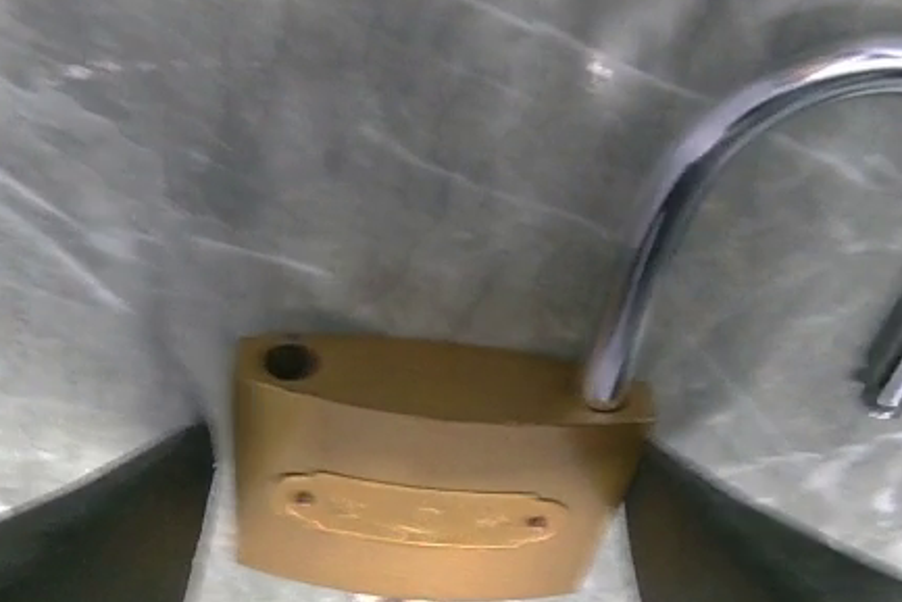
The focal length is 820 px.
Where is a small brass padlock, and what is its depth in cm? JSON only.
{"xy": [436, 471], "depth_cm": 12.8}
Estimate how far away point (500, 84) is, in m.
0.105
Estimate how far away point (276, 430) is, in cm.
12.6
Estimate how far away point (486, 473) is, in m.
0.129
